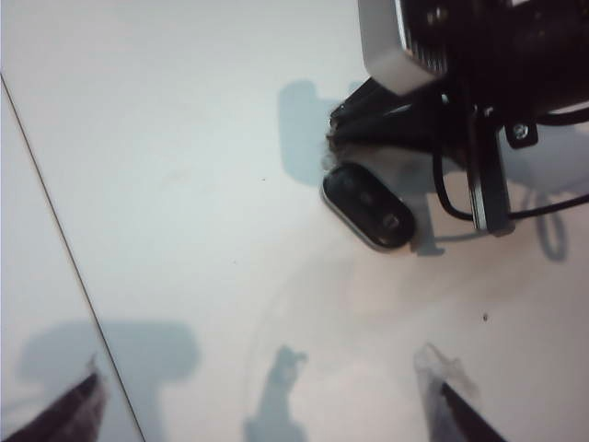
Counting only the direction the gripper points, the fob at x=354, y=193 is ahead of the jaw tips by 18 cm.
The lateral offset of the fob at x=354, y=193 from the gripper fingertips is 4 cm right.
